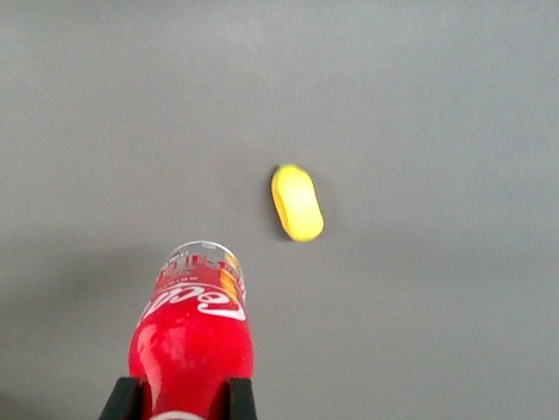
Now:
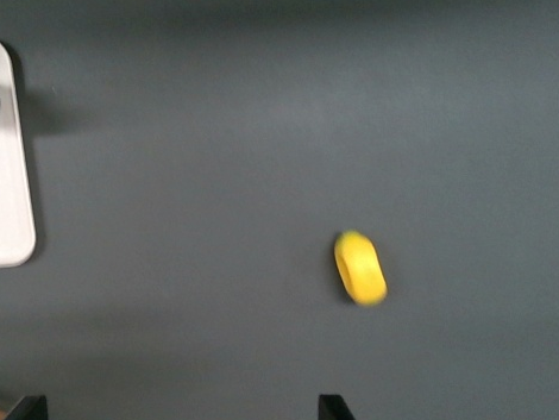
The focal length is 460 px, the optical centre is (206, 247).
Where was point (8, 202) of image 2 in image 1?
out of view
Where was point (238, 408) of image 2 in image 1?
hidden
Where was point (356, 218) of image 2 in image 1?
[295, 149]
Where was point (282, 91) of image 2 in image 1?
[215, 3]
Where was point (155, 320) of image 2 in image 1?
[82, 262]
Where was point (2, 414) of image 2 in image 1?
out of view
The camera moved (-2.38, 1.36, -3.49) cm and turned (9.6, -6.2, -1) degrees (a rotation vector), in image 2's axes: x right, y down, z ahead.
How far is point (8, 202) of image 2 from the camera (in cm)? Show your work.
In image 1: out of view, so can't triangulate
Depth by eye ≈ 55.3 cm
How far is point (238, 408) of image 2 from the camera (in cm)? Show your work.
In image 1: hidden, so can't triangulate
Depth by eye ≈ 59.1 cm
